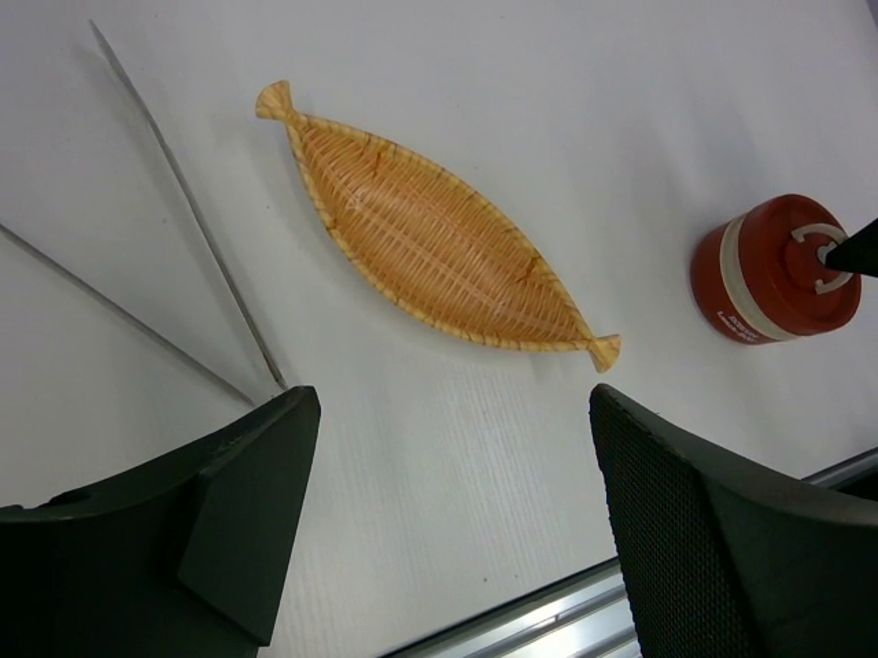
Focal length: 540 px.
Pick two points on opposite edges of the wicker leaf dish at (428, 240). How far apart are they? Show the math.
Real size ≈ 25.5 cm
Edges: (256, 107), (566, 350)
Size in pixels = √((566 − 256)² + (350 − 107)²) = 394 px
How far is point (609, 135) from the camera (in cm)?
48.1
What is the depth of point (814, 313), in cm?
41.9
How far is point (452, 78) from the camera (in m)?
0.438
